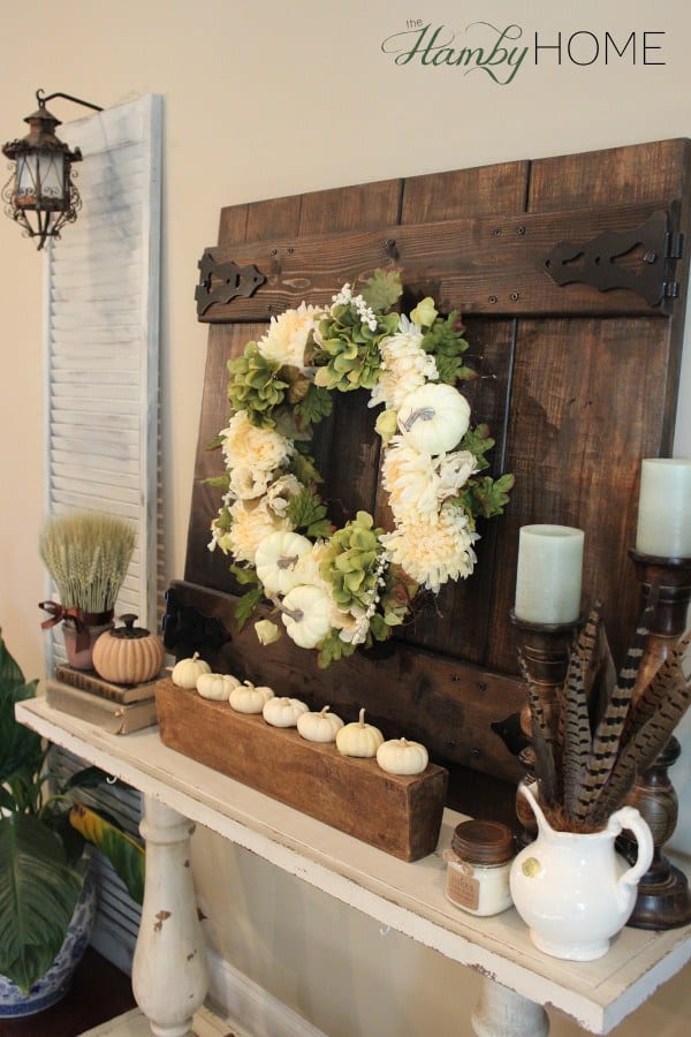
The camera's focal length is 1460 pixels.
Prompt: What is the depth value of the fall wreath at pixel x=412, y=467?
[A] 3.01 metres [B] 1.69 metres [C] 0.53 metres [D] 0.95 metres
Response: B

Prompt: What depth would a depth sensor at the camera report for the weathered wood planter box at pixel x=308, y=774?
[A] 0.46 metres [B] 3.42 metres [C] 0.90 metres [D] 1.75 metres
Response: D

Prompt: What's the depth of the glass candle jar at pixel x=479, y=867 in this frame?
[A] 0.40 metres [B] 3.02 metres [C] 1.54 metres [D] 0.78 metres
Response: C

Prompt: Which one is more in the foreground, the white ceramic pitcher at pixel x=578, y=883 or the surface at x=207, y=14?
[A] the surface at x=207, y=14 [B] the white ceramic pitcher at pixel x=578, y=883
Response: B

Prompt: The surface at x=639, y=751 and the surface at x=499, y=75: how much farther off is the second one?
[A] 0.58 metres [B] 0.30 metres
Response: B

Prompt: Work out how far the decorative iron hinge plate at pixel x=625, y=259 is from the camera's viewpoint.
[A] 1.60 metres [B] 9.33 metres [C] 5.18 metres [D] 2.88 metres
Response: A

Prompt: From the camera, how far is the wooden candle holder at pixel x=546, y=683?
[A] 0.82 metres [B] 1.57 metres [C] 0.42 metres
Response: B

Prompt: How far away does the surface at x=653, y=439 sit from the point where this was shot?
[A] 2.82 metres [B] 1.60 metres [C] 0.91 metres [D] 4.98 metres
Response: B

